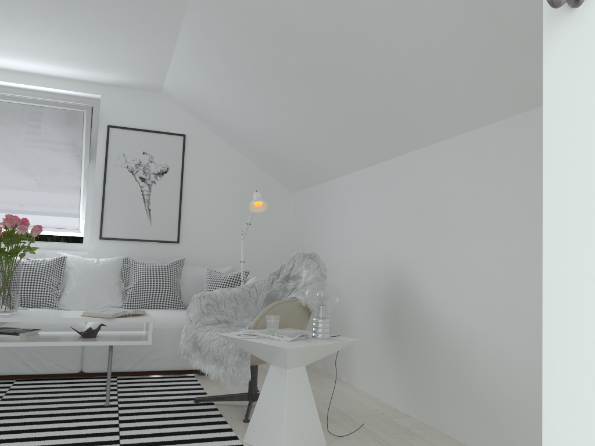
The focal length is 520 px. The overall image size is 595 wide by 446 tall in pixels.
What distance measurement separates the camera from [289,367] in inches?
96.8

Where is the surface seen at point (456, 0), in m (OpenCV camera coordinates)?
(0.63, -0.88, 2.05)

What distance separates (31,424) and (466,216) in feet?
8.21

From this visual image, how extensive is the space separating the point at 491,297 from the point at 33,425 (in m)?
2.39

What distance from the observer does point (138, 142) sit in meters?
4.90

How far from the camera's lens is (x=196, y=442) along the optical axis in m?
2.49

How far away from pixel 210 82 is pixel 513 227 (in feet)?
8.77

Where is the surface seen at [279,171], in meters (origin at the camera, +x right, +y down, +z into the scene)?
(-0.17, -0.51, 5.03)

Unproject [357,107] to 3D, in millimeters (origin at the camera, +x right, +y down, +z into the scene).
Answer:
(372, -713, 3185)

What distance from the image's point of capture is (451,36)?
2.24 meters

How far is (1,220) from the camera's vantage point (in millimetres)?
4918

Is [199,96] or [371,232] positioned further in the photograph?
[199,96]

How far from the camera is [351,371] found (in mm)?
3877

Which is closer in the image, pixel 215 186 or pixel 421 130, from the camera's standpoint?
pixel 421 130

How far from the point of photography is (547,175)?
48 cm

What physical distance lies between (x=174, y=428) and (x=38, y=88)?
11.5 ft

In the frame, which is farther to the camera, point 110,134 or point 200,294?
point 110,134

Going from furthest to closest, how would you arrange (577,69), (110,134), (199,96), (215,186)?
(215,186), (110,134), (199,96), (577,69)

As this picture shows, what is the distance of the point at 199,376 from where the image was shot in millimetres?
3938

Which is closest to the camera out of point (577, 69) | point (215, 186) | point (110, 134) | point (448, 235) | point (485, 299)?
point (577, 69)

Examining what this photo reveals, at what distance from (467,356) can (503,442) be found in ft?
1.41

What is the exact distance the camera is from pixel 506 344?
7.86ft

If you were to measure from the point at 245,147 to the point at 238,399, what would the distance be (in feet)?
8.43
